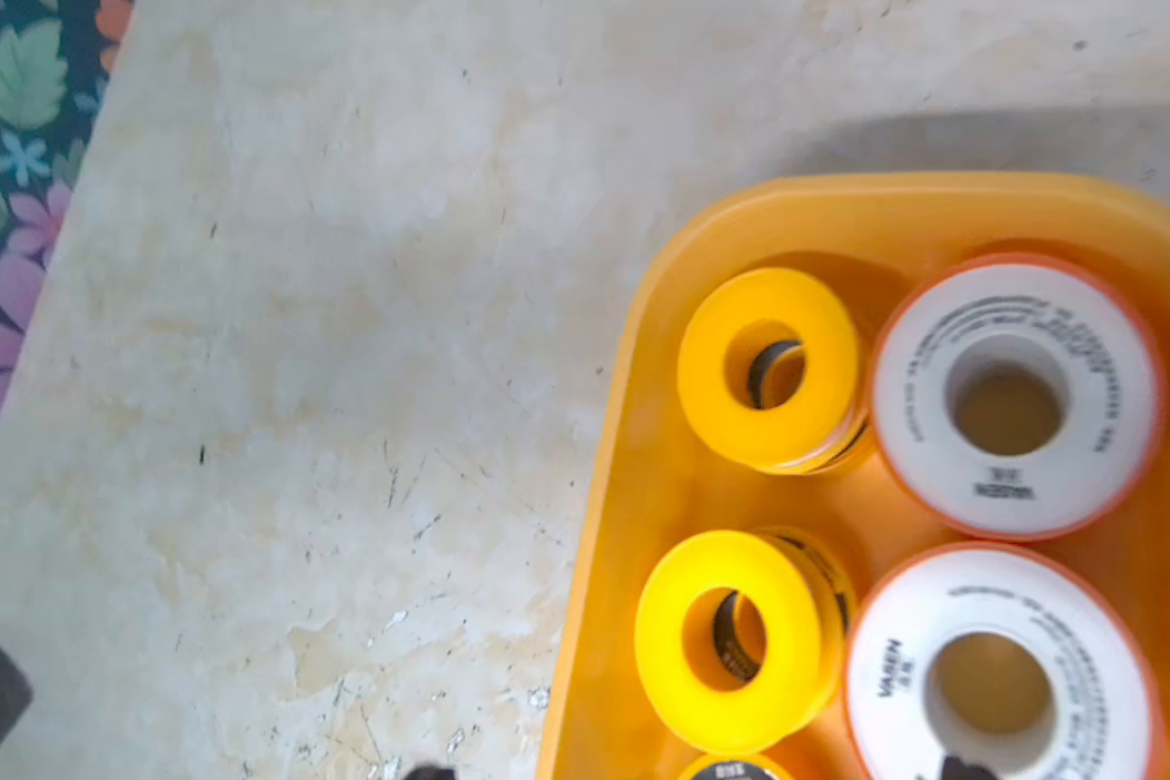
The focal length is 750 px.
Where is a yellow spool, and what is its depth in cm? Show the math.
Pixel: (785, 418)
Edge pixels: (677, 372), (865, 369)
Size in the image = √((865 − 677)² + (372 − 369)²) = 188 px
Actual size ≈ 5.5 cm
Distance = focal length × actual size / size in the image = 750 × 5.5 / 188 = 21.9 cm
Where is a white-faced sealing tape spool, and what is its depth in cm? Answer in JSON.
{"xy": [1014, 317], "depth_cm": 19.5}
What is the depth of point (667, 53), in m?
0.324
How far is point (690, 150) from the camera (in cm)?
30.8
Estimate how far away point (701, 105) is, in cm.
31.0
